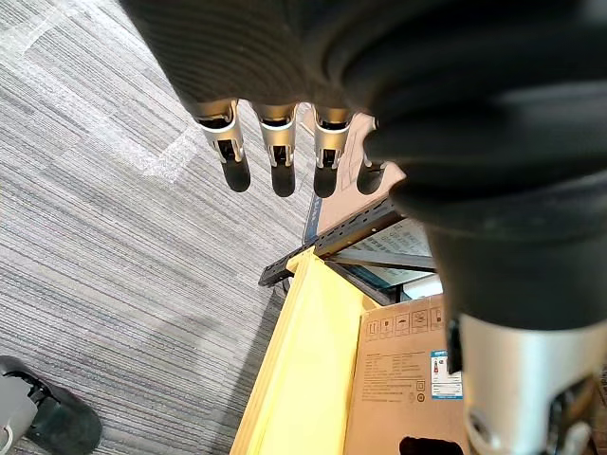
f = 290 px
The picture puts the floor near (105, 217) at a depth of 555 mm.
For the surface at (242, 81) versus the surface at (40, 18), the deeper object is the surface at (40, 18).
The camera sees the surface at (498, 64) at a depth of 43 mm.
The surface at (180, 61) has a depth from the camera of 72 mm.
The estimated distance from the surface at (180, 61) to the floor near (105, 217) is 606 mm.
Seen from the camera, of the surface at (105, 297) and the surface at (105, 25) the further one is the surface at (105, 25).
From the lens, the surface at (169, 415) is about 493 mm away.
From the surface at (242, 81) to the surface at (105, 25) it is 939 mm.
